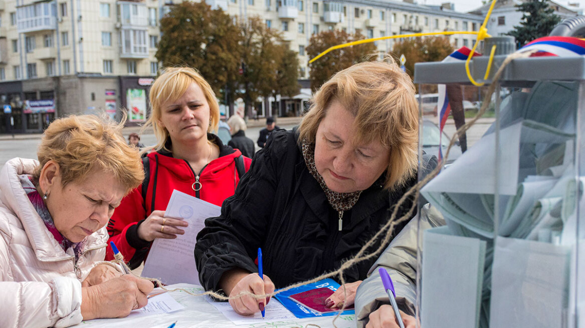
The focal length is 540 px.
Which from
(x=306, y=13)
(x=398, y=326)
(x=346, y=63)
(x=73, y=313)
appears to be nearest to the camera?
(x=398, y=326)

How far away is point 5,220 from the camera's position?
149cm

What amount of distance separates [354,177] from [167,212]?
0.96 meters

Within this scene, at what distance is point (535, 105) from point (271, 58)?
33366 mm

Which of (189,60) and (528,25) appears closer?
(528,25)

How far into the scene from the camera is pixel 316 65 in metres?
36.6

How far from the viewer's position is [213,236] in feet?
5.67

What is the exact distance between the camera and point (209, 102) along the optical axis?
9.89 feet

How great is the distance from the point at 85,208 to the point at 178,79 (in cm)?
128

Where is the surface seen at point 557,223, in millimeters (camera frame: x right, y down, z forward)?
(342, 77, 699)

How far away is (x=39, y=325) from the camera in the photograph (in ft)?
4.37

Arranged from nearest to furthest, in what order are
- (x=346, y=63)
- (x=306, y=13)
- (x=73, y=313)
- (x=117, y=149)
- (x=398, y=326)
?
(x=398, y=326) < (x=73, y=313) < (x=117, y=149) < (x=346, y=63) < (x=306, y=13)

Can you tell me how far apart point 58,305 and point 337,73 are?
1038 mm

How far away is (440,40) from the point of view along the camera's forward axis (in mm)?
41531

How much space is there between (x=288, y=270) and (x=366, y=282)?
1.41ft

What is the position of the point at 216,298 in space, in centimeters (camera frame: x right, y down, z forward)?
(-23, 40, 162)

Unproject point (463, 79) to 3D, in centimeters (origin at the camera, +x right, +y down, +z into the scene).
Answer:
(24, -12, 76)

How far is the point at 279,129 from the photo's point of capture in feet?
6.64

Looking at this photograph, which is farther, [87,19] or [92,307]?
[87,19]

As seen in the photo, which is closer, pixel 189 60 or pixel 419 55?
pixel 189 60

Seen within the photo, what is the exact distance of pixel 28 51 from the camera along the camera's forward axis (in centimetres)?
3584

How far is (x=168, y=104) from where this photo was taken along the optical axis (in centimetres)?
279

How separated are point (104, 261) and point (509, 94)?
1520 mm
